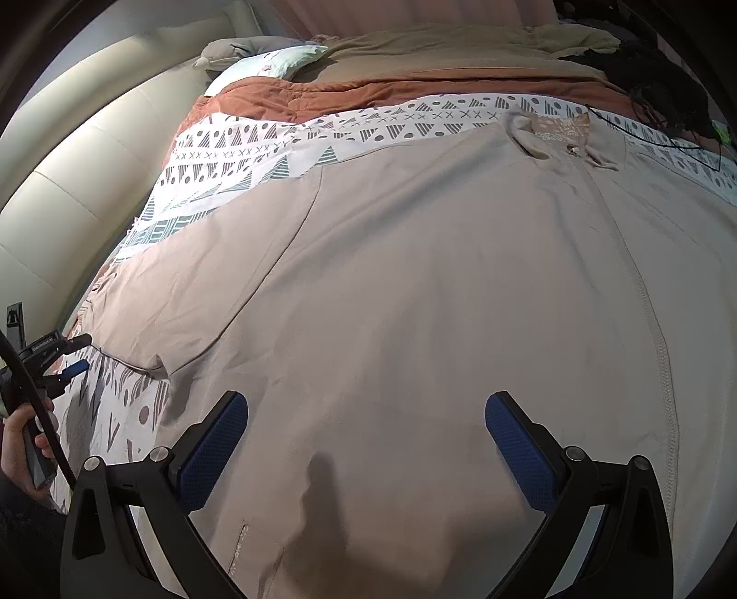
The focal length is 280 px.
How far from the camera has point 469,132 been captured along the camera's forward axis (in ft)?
1.052

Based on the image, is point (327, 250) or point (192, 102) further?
point (192, 102)

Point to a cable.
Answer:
(663, 106)

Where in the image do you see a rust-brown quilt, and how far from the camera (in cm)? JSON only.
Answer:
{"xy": [368, 92], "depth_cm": 50.2}

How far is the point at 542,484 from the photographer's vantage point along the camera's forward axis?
62 millimetres

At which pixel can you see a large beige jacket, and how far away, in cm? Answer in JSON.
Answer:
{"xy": [438, 286], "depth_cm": 20.0}

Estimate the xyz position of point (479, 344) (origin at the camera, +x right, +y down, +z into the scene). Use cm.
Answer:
(6.6, 1.8, 16.7)

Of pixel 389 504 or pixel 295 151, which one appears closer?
pixel 389 504

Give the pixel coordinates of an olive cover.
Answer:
(460, 50)

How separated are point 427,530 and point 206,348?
0.214 metres

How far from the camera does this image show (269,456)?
0.158 metres

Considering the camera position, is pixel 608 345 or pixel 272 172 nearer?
pixel 608 345

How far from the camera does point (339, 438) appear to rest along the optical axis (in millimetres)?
156

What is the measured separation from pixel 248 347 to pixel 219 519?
129 millimetres

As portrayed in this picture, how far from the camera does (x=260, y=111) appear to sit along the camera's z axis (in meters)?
0.530

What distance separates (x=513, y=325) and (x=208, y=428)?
0.171m

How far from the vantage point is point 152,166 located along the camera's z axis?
62.3 cm

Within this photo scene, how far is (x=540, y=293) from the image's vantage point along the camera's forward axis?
0.174 m

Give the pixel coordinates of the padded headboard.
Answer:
(92, 152)

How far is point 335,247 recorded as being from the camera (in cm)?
25.2

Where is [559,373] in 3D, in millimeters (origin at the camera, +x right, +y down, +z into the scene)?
(110, 34, 141)

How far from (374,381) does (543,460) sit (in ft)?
0.382
